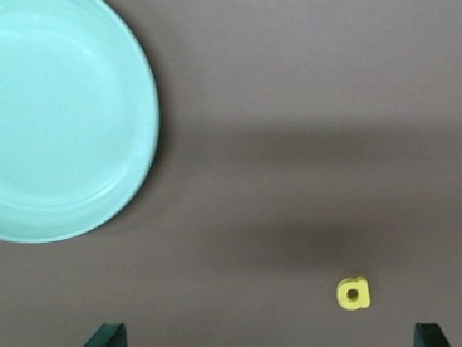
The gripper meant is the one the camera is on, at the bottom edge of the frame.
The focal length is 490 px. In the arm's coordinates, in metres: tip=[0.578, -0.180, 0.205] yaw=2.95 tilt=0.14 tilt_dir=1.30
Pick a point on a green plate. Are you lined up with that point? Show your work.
Green plate: pixel (29, 110)
Going straight down, the gripper lands at: (291, 169)
Gap right in the picture ≈ -0.192 m
Gap up in the picture ≈ 0.050 m
Picture right, in the arm's axes = (cos(yaw), sin(yaw)) = (cos(2.95), sin(2.95)) = (-0.982, 0.190)
Picture up, in the arm's axes = (-sin(yaw), cos(yaw)) = (-0.190, -0.982)
Move = gap right * picture right + gap up * picture up = -0.192 * (-0.982, 0.190) + 0.050 * (-0.190, -0.982) = (0.179, -0.086) m
Target = tip + move = (0.578, -0.180) + (0.179, -0.086) = (0.757, -0.266) m
Length of the move = sqrt(0.179^2 + (-0.086)^2) = 0.199 m
Lined up (within 0.02 m)? 0.199 >= 0.02, so no
